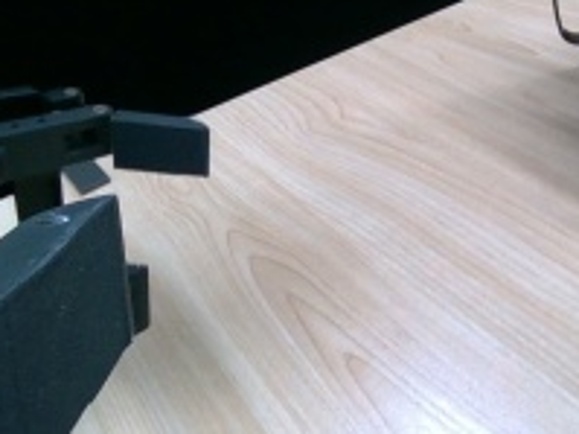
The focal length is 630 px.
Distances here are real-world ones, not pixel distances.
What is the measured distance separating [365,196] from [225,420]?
16.5cm

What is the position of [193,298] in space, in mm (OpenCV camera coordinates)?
(-49, 43, 345)

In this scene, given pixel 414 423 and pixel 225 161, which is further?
pixel 225 161

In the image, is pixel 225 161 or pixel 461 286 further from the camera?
pixel 225 161

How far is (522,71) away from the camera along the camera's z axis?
46.5cm

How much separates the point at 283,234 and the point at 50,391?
0.968 ft

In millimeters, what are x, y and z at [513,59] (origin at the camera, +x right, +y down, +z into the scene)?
(180, -126, 483)

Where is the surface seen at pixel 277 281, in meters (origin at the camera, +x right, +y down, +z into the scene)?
(-0.005, 0.034, 0.342)

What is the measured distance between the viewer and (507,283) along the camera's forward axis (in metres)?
0.300

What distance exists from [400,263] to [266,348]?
0.269 ft

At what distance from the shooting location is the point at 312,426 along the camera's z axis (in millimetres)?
262

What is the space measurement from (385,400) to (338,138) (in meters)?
0.228

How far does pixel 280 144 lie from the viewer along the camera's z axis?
462mm

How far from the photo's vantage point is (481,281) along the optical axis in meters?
0.305

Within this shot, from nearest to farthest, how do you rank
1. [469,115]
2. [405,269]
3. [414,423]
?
1. [414,423]
2. [405,269]
3. [469,115]

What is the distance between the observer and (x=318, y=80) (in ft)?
1.747

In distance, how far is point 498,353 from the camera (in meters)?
0.267

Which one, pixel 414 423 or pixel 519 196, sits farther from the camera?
pixel 519 196

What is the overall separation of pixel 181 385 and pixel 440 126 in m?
0.245

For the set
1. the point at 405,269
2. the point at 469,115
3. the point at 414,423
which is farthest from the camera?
the point at 469,115

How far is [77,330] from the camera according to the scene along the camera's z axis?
8.6cm

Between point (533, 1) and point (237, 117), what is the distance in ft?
0.957

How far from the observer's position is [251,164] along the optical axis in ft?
1.459
